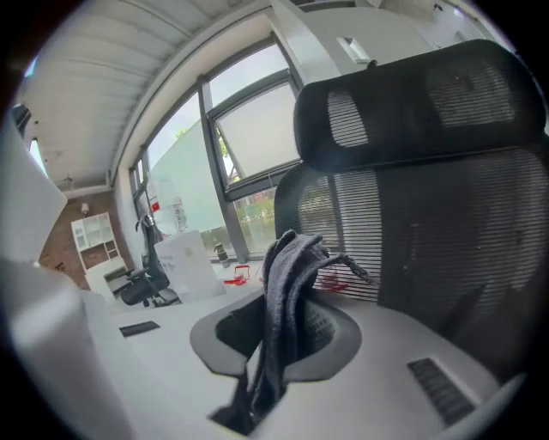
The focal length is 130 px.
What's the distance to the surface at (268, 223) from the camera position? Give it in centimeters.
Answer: 120.8 centimeters.
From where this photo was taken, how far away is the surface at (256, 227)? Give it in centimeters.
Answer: 125.8 centimeters.
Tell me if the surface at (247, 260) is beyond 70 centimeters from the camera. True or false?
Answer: True.
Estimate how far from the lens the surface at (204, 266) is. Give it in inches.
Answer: 38.3 inches.
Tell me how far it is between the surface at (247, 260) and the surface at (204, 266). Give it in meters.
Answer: 0.452 meters.
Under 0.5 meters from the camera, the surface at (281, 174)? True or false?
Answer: False.
